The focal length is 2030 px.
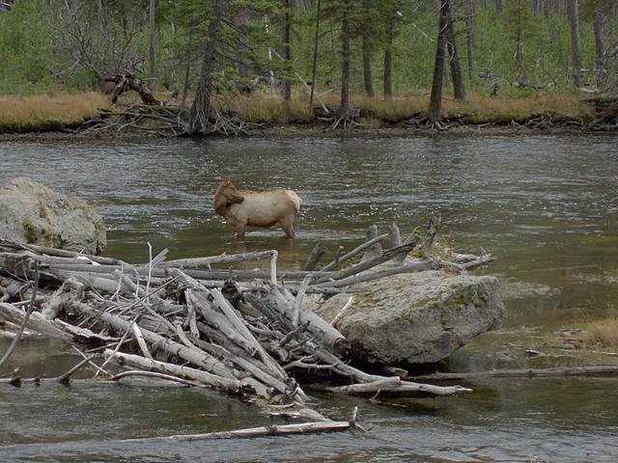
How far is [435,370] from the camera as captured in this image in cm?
1589

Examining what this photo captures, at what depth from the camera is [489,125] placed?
7981 cm

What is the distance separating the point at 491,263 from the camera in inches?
1000

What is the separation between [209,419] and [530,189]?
31279mm

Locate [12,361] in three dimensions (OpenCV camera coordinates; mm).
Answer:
(-2334, 1021, 15953)

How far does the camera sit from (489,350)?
17.1 metres

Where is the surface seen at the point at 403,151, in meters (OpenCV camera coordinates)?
(2.91, -2.46, 62.62)

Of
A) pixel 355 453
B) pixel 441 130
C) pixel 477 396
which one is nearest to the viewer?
pixel 355 453

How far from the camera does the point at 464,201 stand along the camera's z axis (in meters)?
40.2

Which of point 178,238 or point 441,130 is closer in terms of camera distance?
point 178,238

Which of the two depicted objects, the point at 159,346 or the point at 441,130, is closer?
the point at 159,346

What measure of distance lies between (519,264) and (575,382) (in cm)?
1058

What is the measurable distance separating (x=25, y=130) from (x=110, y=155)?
1477 cm

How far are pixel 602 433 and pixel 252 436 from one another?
7.46 feet

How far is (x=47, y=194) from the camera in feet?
86.9

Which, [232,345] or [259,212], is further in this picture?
[259,212]

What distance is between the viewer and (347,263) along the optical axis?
76.5 ft

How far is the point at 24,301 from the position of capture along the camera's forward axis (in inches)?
713

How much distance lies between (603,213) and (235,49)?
42.8 metres

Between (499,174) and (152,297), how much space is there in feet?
112

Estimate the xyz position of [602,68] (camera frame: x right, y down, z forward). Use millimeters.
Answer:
(11544, -6409, 79937)

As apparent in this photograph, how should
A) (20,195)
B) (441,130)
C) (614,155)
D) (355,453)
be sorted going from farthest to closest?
(441,130) → (614,155) → (20,195) → (355,453)

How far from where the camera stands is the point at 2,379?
14695mm
